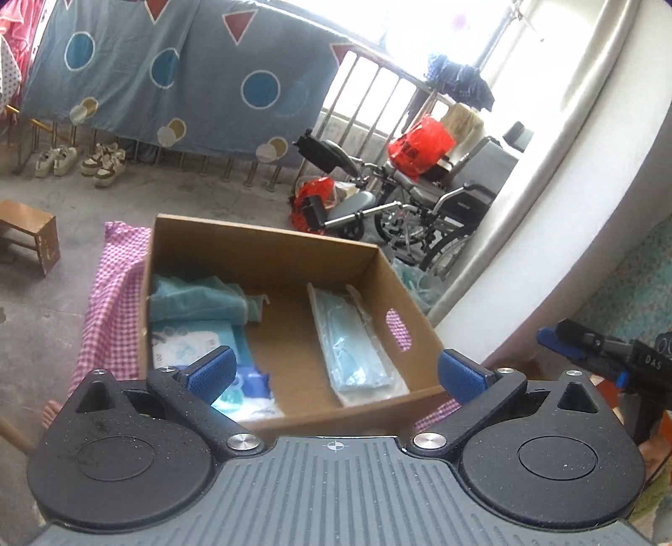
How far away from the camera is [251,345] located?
399 millimetres

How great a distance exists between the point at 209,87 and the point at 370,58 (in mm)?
866

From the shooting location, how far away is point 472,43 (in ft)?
5.094

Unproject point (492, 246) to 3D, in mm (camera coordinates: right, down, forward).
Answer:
(589, -115, 1078)

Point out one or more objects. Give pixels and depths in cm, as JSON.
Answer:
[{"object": "blue patterned sheet", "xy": [168, 72], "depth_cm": 113.1}, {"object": "wheelchair", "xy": [424, 202], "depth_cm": 124.7}, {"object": "folded teal cloth", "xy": [198, 298], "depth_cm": 35.8}, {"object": "red bag", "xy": [420, 145], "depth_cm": 133.3}, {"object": "pink checked cloth", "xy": [111, 303], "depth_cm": 31.0}, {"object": "white curtain", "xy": [559, 168], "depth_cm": 84.5}]

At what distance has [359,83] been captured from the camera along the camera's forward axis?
1.522m

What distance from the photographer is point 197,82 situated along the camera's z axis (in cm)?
123.4

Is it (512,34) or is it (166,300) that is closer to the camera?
(166,300)

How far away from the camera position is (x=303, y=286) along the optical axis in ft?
1.703

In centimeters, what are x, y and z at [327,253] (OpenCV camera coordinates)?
(-1.4, -3.7, 49.4)

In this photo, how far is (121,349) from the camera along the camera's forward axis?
30.3 centimetres

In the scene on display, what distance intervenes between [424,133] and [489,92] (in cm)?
43.0

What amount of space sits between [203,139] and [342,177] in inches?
32.48

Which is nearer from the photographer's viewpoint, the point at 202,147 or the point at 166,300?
the point at 166,300

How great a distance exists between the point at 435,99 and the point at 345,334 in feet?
5.777

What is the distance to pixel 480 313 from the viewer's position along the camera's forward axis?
44.17 inches

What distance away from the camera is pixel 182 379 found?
9.3 cm

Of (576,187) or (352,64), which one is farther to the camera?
(352,64)
